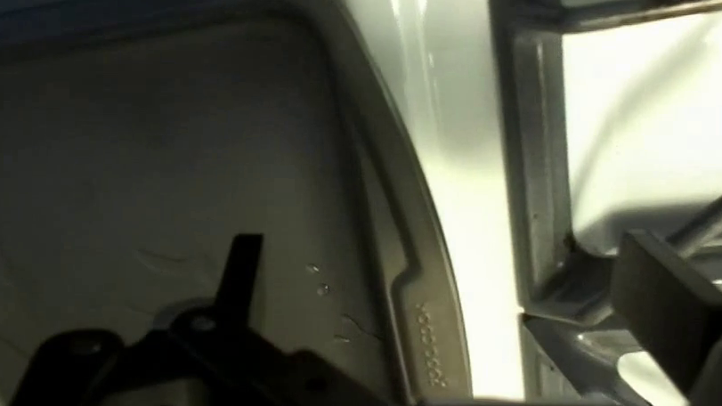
distance from camera to the grates at (534,135) (centimetres) = 21.0
Euclidean the grates at (534,135)–the surface at (653,9) (centimetres) = 5.4
measured depth of the surface at (422,221) (centimetres) = 16.5
Euclidean the surface at (327,32)–the surface at (620,182) (centimetres) = 14.8
larger camera distance the surface at (166,405) or the surface at (50,30) = surface at (50,30)
range to the surface at (327,32) (centimetres) = 14.5
